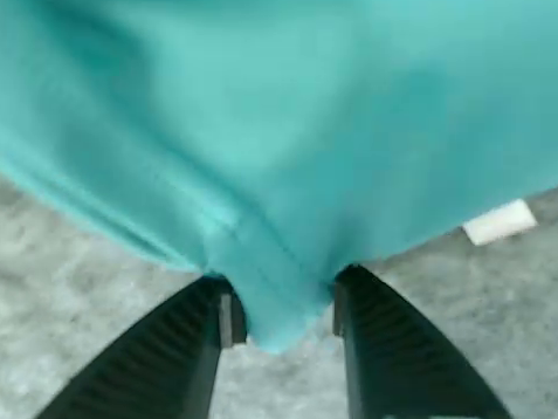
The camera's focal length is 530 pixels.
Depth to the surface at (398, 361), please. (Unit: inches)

3.8

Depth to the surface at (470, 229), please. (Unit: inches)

5.1

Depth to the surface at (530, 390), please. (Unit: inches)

6.9

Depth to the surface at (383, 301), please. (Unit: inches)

4.5

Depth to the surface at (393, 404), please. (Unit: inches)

3.4

